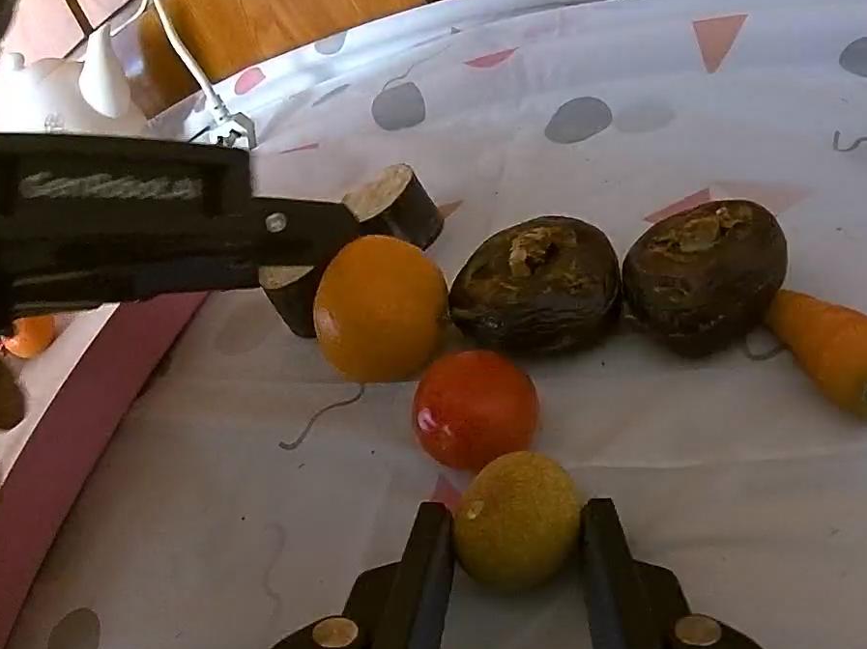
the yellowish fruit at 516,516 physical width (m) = 0.023
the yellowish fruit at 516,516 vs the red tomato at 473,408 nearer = yellowish fruit
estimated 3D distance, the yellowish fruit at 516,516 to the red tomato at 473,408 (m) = 0.030
